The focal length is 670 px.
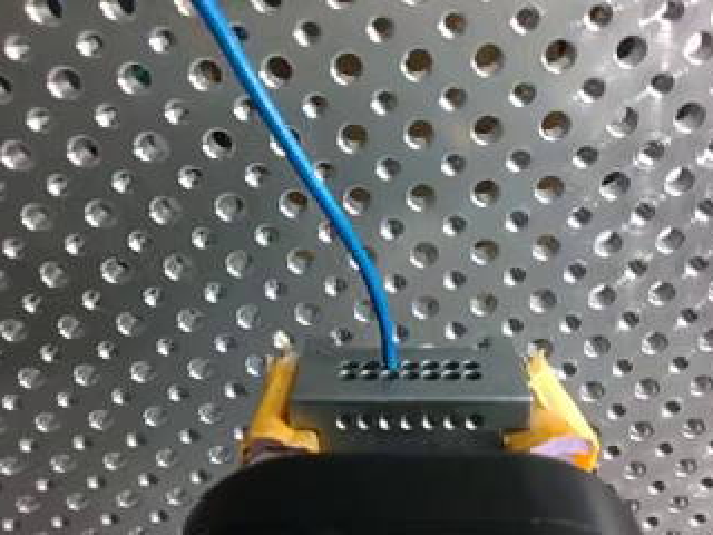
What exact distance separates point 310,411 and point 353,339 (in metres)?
0.12

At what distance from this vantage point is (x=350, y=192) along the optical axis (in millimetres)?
213

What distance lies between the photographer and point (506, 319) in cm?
22.9

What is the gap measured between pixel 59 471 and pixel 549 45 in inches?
9.22

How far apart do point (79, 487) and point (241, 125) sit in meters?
0.16

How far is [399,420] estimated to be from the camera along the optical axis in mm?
113

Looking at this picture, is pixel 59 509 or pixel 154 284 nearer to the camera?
pixel 154 284

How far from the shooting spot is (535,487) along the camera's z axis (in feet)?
0.25

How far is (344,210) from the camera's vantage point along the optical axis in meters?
0.21

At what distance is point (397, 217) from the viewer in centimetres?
21.3

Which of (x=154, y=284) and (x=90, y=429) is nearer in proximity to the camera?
(x=154, y=284)

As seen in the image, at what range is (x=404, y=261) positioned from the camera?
0.22 m

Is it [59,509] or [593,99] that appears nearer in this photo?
[593,99]

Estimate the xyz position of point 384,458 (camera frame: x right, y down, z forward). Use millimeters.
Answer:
(3, 24, 83)

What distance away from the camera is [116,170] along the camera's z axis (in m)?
0.21

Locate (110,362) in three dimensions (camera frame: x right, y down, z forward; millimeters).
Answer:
(-86, 33, 242)

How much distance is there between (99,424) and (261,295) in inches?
3.36

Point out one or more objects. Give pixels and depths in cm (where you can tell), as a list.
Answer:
- grey connector [411, 395]: 11.3 cm
- blue cable [315, 186]
